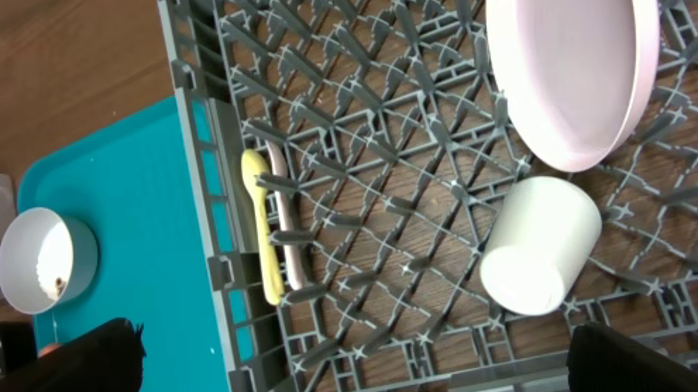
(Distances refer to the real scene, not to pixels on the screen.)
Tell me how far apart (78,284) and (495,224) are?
47.5 cm

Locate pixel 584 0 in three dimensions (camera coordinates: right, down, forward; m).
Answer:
(0.154, -0.128, 0.290)

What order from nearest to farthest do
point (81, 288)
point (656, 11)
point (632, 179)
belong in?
point (656, 11)
point (632, 179)
point (81, 288)

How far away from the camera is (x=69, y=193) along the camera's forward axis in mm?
585

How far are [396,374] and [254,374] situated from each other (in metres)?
0.129

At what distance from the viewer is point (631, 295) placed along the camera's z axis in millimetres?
372

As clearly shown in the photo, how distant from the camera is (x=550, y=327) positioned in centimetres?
39.1

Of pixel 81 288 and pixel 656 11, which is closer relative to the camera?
pixel 656 11

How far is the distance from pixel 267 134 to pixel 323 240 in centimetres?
12.0

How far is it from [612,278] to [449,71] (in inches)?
9.06

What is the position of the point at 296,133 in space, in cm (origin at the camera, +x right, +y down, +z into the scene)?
(-5.5, -6.6, 48.0)

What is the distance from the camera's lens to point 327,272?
451 millimetres

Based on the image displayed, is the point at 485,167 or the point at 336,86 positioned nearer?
the point at 485,167

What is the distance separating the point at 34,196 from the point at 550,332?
633 millimetres

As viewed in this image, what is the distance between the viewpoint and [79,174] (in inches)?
22.96

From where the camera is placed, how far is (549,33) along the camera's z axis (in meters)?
0.332

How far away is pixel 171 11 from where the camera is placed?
0.442m

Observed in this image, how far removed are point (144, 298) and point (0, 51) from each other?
44.8 cm

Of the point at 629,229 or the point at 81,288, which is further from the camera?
the point at 81,288

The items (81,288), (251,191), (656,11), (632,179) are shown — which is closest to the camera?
(656,11)

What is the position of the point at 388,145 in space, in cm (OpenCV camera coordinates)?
(3.7, -4.7, 42.4)

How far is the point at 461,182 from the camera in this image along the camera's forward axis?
0.414 meters

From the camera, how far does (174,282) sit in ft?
1.711
